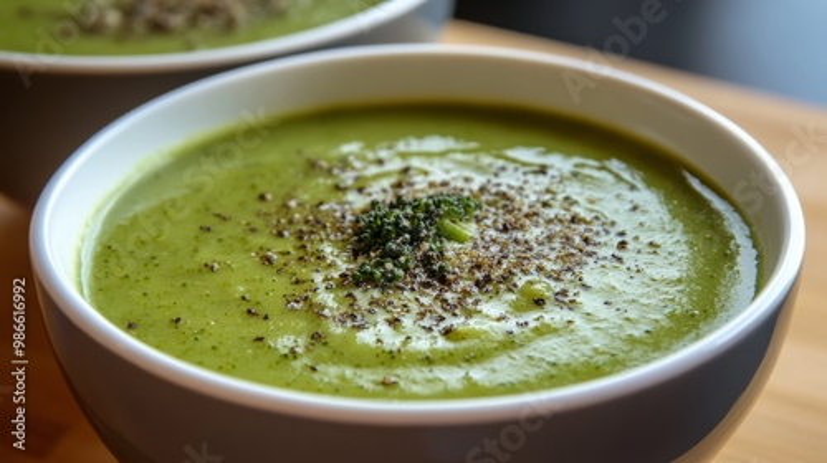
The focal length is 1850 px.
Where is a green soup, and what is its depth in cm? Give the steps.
Location: (450, 333)
Edges: (88, 253), (753, 253)
Apparent size = 753 - 88 = 665 px
Actual size: about 13.7 cm
Distance = focal length * actual size / apparent size = 1850 * 13.7 / 665 = 38.1 cm
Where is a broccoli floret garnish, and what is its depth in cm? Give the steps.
Location: (411, 237)
Edges: (358, 258), (478, 207)
Apparent size = sqrt((478 - 358)^2 + (258 - 207)^2) = 130 px
Actual size: about 2.7 cm
Distance = focal length * actual size / apparent size = 1850 * 2.7 / 130 = 38.4 cm
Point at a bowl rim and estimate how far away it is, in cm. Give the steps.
Location: (420, 409)
Edges: (37, 276), (798, 263)
Apparent size = sqrt((798 - 37)^2 + (276 - 263)^2) = 761 px
Actual size: about 13.1 cm
Distance = focal length * actual size / apparent size = 1850 * 13.1 / 761 = 31.8 cm
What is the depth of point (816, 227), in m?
0.455
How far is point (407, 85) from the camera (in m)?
0.444
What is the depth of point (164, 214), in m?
0.403
